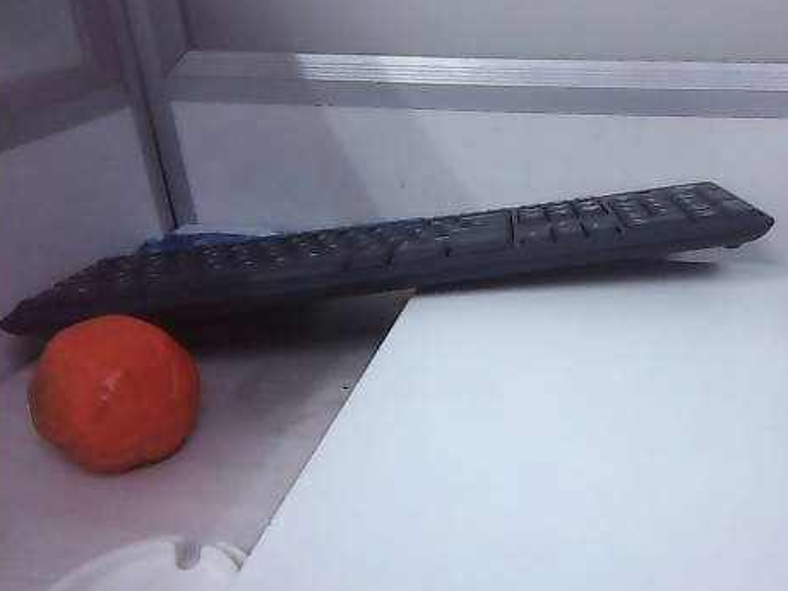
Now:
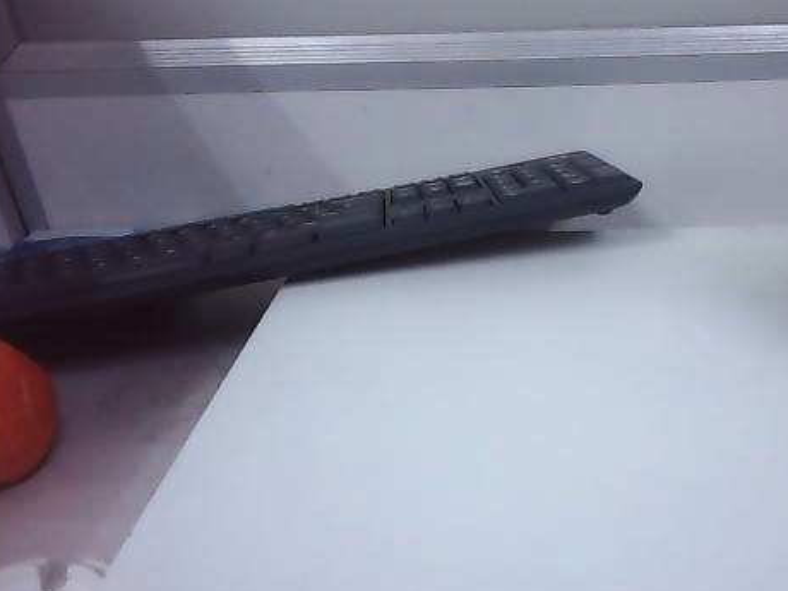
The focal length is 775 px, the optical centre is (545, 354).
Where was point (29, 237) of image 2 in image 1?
[179, 230]
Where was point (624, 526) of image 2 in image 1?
[747, 571]
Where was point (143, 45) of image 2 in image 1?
[299, 58]
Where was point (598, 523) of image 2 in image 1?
[720, 565]
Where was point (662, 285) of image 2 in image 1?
[787, 324]
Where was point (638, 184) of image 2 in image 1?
[769, 220]
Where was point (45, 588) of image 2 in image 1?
[180, 564]
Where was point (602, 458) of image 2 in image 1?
[724, 498]
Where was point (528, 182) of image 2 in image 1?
[656, 211]
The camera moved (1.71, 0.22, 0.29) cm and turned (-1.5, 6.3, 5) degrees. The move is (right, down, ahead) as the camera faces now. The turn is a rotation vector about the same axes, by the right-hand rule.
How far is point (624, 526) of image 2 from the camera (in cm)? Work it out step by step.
Match in image 1: (747, 571)
Lens distortion: small
Without the rotation = (747, 571) rotated by (1.5, -6.3, -5) degrees = (674, 530)
Shift in x = 674 − 624 = 50 px
Pixels from centre = 674 − 545 = 129 px
Depth = (focal length × move right − pixels from centre × move ahead) / shift = (775 × 1.71 − 129 × 0.29) / 50 = (1325.25 − 37.41) / 50 = 1287.84 / 50 = 25.8 cm
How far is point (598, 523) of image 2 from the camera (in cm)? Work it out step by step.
Match in image 1: (720, 565)
Lens distortion: small
Without the rotation = (720, 565) rotated by (1.5, -6.3, -5) degrees = (648, 528)
Shift in x = 648 − 598 = 50 px
Pixels from centre = 648 − 545 = 103 px
Depth = (focal length × move right − pixels from centre × move ahead) / shift = (775 × 1.71 − 103 × 0.29) / 50 = (1325.25 − 29.87) / 50 = 1295.38 / 50 = 25.9 cm
